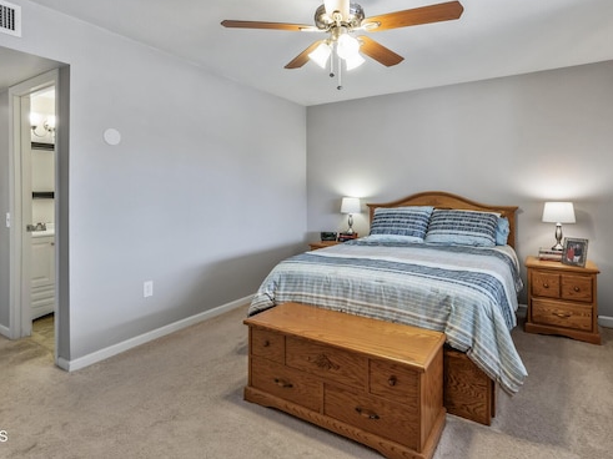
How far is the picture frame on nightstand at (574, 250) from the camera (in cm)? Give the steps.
Endpoints: (574, 237), (575, 266)
True size ≈ 23.9 cm
Apparent size = √((575 - 574)² + (266 - 237)²) = 29 px
Focal length ≈ 380 px
Distance from the camera = focal length × true size / apparent size = 380 × 23.9 / 29 = 313.2 cm
